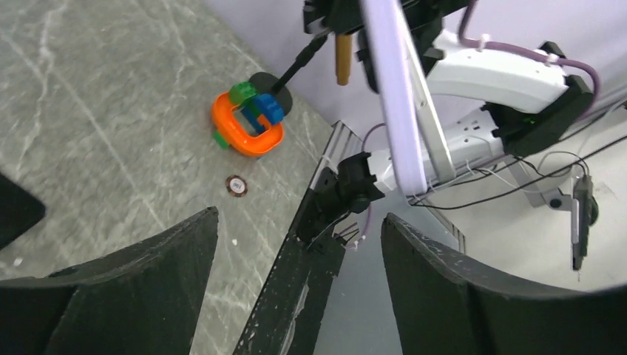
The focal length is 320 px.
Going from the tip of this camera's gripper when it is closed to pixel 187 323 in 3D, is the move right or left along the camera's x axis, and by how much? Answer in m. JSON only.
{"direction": "left", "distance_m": 0.038}

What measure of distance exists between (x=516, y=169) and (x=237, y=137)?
26.23 inches

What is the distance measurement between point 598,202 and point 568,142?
17.13 inches

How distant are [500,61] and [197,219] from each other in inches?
14.42

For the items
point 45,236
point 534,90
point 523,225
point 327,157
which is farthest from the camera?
point 523,225

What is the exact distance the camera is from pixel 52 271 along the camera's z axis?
33.0 cm

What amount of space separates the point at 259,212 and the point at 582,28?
2.321 feet

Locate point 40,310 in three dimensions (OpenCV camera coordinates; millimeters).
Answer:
(-45, 22, 52)

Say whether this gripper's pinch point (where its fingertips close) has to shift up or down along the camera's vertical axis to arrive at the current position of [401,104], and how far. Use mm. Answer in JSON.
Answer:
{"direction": "up", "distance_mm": 45}

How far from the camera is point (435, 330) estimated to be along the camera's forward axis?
0.085 m

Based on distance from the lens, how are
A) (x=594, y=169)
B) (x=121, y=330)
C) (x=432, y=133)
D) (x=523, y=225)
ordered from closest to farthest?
(x=121, y=330), (x=432, y=133), (x=594, y=169), (x=523, y=225)

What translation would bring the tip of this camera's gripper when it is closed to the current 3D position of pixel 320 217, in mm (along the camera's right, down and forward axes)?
(21, 55, 458)

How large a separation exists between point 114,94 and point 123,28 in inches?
5.60

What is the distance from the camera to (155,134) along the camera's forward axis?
1.565 ft

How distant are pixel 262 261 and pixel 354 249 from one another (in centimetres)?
22.0

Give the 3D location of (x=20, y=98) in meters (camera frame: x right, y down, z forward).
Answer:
(-0.353, -0.098, 0.382)

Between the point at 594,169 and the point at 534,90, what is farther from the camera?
the point at 594,169

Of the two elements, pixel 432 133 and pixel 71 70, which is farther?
pixel 71 70

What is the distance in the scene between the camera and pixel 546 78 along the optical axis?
36.0cm

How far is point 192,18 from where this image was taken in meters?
0.652

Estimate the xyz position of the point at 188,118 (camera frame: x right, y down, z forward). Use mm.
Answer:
(-207, -101, 529)

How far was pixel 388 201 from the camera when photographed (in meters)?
0.821

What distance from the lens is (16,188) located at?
0.337 m

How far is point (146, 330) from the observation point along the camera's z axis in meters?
0.086

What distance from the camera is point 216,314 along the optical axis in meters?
0.418

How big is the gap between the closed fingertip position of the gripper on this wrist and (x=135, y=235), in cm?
33.2

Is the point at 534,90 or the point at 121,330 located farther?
the point at 534,90
